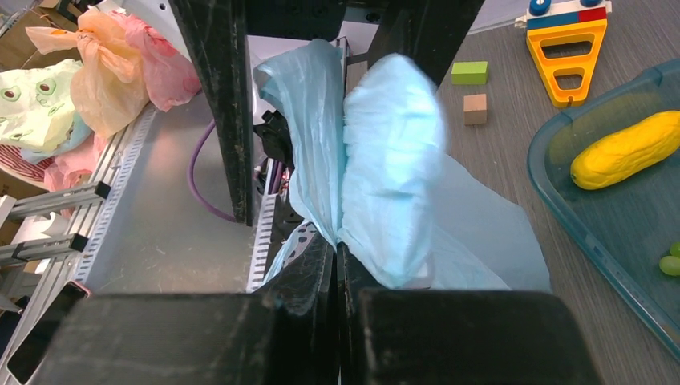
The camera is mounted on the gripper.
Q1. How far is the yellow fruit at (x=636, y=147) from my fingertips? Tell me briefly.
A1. Measured at the fingertips, my distance to the yellow fruit at (x=636, y=147) is 38.3 centimeters.

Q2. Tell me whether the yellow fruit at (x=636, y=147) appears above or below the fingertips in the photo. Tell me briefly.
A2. In the photo, the yellow fruit at (x=636, y=147) is above the fingertips.

